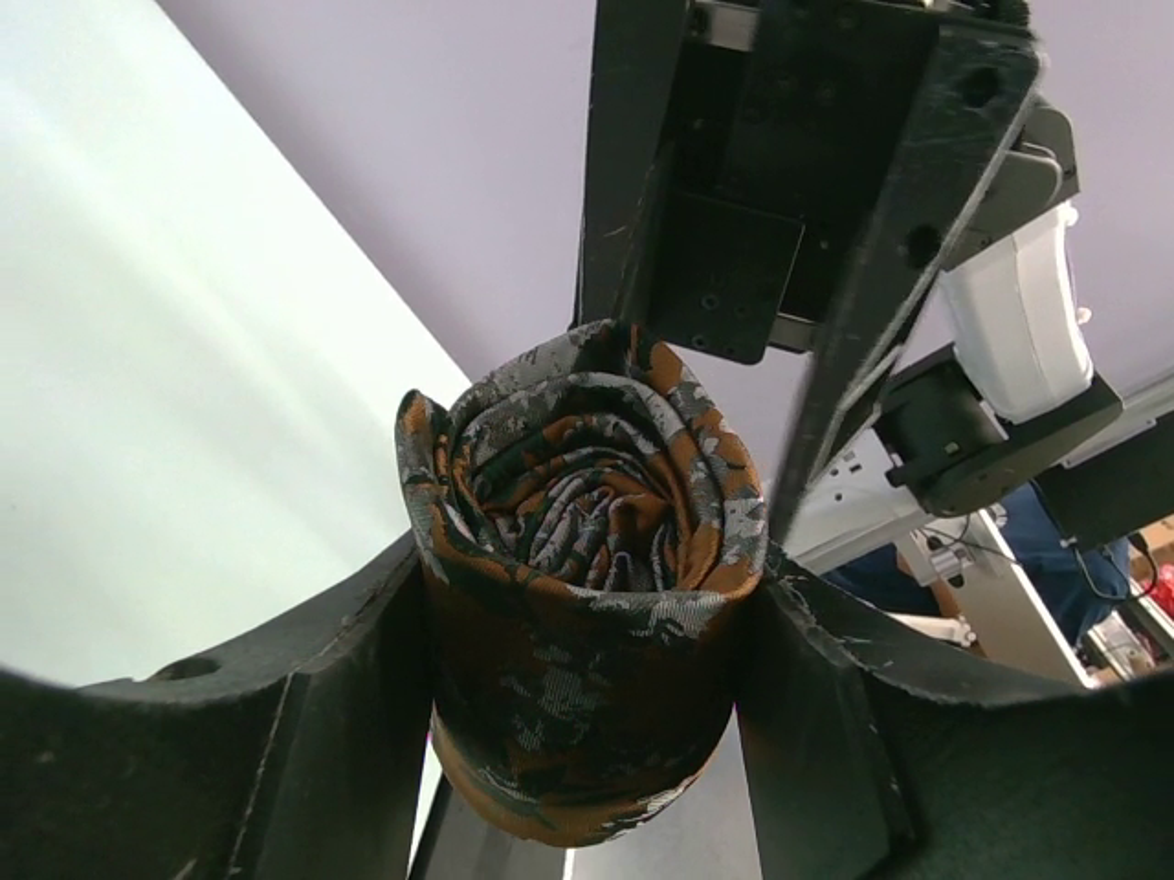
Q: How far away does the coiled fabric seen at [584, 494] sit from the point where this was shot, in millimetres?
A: 119
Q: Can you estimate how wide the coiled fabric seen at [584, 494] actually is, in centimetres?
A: 4.9
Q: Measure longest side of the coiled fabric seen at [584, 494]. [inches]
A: 3.3
